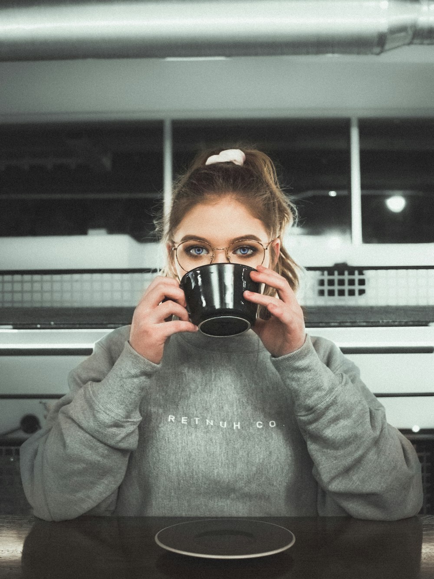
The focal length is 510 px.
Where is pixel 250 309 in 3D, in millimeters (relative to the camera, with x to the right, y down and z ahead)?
(50, 30, 781)

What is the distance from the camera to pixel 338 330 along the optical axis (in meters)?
2.13

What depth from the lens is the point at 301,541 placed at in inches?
25.4

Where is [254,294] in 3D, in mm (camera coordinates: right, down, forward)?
(56, 7, 773)

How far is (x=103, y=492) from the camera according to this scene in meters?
0.89

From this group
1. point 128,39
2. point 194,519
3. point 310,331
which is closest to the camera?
point 194,519

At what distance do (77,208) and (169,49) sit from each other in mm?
1139

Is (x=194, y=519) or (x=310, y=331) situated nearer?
(x=194, y=519)

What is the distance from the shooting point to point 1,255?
229cm

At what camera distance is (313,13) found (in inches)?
49.9

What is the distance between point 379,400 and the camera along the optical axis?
86.3 inches

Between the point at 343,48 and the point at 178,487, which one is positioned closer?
the point at 178,487

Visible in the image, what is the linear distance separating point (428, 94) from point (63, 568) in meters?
2.35

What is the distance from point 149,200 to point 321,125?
85cm

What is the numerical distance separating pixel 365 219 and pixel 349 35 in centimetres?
104

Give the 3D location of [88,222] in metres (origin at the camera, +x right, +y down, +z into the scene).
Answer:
(-0.57, -0.30, 2.30)

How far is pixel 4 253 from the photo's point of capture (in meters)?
2.29

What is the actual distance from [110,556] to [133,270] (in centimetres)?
174

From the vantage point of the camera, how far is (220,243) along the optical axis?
3.31 ft

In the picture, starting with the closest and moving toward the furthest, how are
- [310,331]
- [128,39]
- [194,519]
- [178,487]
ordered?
[194,519]
[178,487]
[128,39]
[310,331]

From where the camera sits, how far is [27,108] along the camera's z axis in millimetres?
2369

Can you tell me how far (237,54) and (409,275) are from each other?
1.22 metres

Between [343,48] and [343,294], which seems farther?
[343,294]
